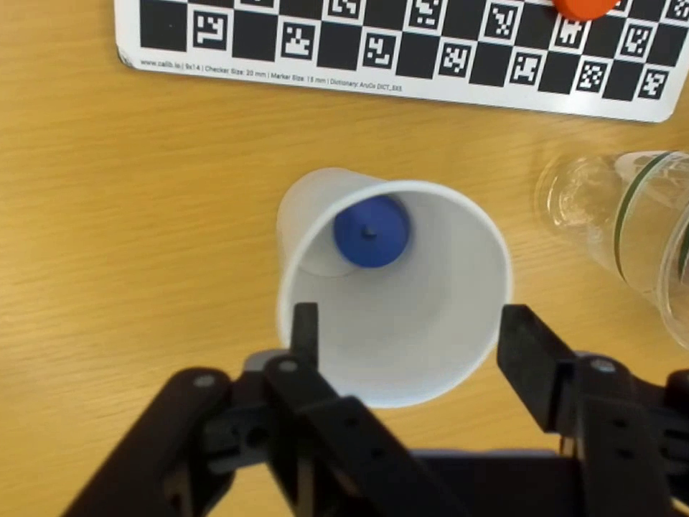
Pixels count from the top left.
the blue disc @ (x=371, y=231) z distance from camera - 0.28 m.
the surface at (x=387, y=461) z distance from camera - 0.08 m.
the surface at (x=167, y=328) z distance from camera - 0.29 m.
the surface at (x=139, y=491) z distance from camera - 0.08 m.
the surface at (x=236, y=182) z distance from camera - 0.27 m.
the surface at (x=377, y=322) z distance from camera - 0.25 m.
